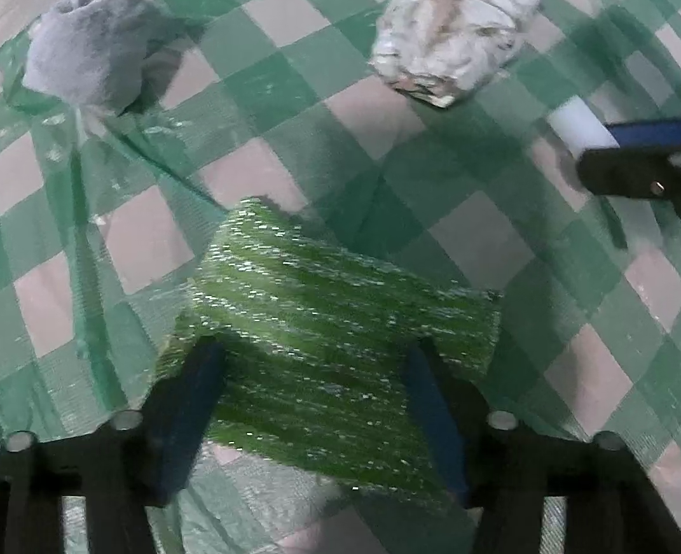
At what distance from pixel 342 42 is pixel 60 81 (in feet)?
0.395

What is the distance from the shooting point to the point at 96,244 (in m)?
0.129

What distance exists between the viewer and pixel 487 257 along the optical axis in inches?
5.49

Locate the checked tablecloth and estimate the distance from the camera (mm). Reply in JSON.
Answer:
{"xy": [442, 195], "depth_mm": 144}

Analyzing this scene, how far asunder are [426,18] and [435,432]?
0.130 meters

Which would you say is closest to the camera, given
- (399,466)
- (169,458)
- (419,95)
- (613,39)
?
(169,458)

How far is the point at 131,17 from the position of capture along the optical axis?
103mm

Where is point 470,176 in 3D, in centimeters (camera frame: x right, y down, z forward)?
(5.2, -3.9, 14.5)

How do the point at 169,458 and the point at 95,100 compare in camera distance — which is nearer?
the point at 169,458

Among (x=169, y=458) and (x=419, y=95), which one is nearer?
(x=169, y=458)

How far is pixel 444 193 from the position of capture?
14.4 centimetres

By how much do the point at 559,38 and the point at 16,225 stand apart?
287mm

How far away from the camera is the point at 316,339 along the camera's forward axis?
119 mm

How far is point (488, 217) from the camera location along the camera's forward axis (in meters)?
0.143

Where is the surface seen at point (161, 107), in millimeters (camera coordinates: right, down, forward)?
(-75, -71, 141)

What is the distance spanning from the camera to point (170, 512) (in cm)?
11.0

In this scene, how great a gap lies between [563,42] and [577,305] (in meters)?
0.143

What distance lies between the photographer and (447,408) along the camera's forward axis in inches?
3.26
